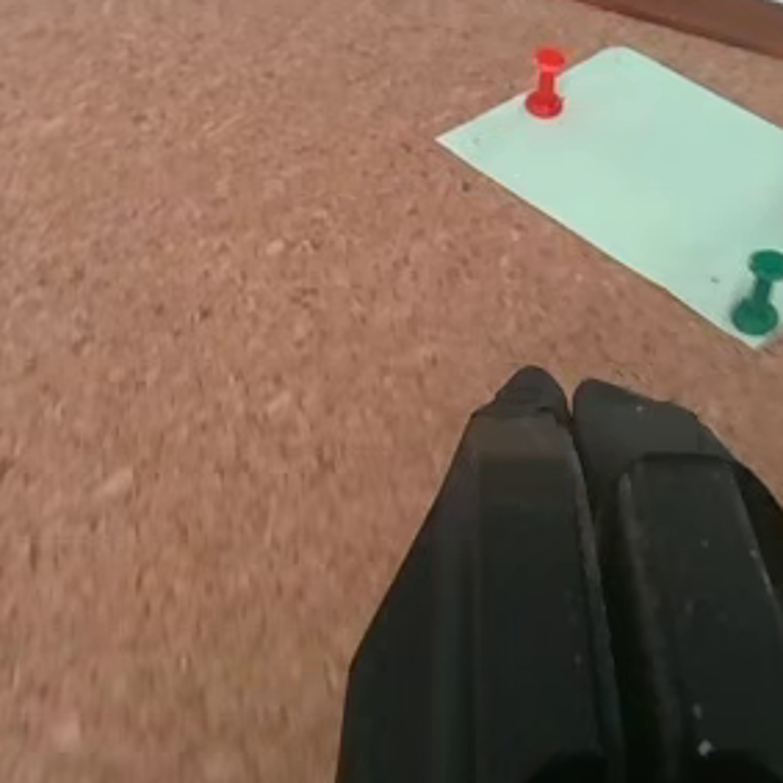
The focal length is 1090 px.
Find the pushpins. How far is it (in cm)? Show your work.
Location: (759, 291)
Endpoints: (747, 335), (778, 252)
Apparent size = √((778 - 747)² + (335 - 252)²) = 89 px
True size ≈ 1.4 cm
Depth = focal length × true size / apparent size = 1090 × 1.4 / 89 = 17.1 cm
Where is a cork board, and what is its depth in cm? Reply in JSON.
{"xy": [9, 488], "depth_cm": 14.7}
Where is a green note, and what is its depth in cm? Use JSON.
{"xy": [684, 183], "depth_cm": 19.1}
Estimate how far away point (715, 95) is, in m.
0.21
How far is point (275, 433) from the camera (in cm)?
15.2
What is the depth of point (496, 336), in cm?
16.6
